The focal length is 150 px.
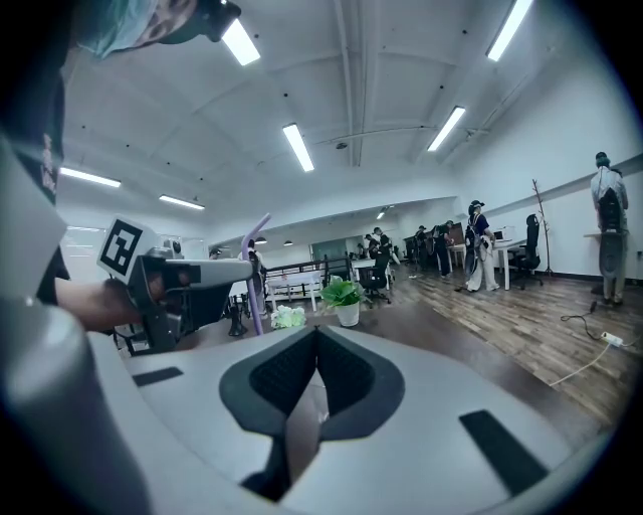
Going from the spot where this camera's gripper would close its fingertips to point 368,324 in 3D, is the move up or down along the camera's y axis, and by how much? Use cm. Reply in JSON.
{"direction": "down", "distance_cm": 23.6}

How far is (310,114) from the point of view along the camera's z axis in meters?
2.19

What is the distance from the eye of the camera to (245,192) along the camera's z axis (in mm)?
4397

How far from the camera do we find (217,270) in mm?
151

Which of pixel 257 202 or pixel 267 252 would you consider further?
pixel 267 252

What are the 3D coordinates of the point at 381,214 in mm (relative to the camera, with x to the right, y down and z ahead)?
(2096, -1369, 4986)

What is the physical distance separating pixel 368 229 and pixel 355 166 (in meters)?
2.07

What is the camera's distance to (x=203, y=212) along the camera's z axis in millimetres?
4583

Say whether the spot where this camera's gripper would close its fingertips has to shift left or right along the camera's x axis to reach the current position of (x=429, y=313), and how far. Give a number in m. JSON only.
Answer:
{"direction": "right", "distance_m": 0.458}

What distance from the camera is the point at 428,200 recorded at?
361.8 centimetres

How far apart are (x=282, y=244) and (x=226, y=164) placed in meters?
2.99

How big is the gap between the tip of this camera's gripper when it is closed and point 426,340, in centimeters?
47.3

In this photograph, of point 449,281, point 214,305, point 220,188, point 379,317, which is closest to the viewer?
point 214,305

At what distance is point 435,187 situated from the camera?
339.3 cm

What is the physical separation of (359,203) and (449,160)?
2938 millimetres

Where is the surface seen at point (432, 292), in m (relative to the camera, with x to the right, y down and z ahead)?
(2.270, 0.774, 2.641)

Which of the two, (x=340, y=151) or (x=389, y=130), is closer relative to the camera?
(x=389, y=130)

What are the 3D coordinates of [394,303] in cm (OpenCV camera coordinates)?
(137.2, 91.8, 260.8)

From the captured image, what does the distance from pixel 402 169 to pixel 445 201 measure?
187.9 centimetres

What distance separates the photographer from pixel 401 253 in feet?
16.99

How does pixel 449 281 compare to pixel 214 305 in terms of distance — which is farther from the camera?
pixel 449 281

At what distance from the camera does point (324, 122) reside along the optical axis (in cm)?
239.9

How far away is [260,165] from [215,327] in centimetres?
392.3

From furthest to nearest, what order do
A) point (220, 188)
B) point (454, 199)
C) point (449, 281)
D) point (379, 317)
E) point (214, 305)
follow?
point (220, 188) → point (454, 199) → point (449, 281) → point (379, 317) → point (214, 305)

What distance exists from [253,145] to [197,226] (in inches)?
140.24

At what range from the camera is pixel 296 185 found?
13.467 ft

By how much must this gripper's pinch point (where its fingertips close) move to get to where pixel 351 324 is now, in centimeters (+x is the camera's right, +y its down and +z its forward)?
(13.3, 23.9, 48.7)
